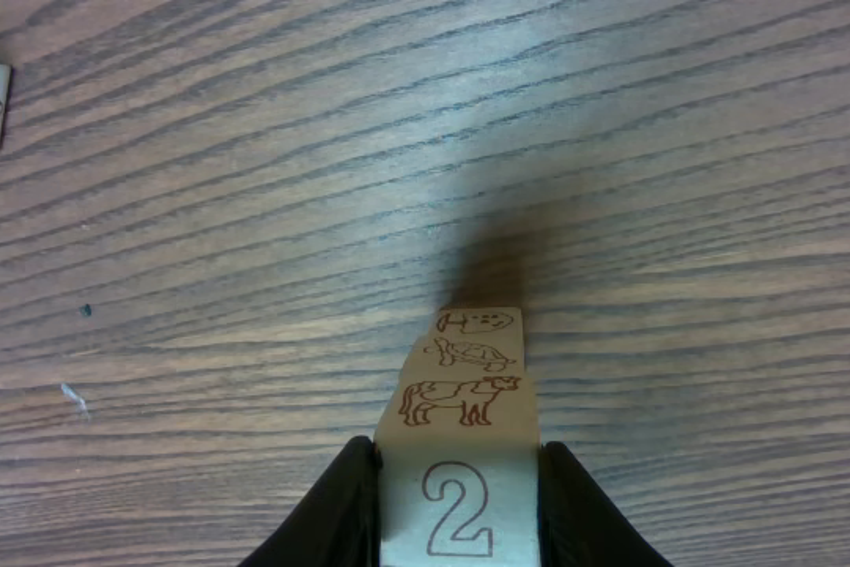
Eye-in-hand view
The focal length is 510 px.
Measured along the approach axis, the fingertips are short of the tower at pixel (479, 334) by 0.057 m.
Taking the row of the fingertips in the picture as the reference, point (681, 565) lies below it.
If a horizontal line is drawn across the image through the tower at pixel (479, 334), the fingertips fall below it.
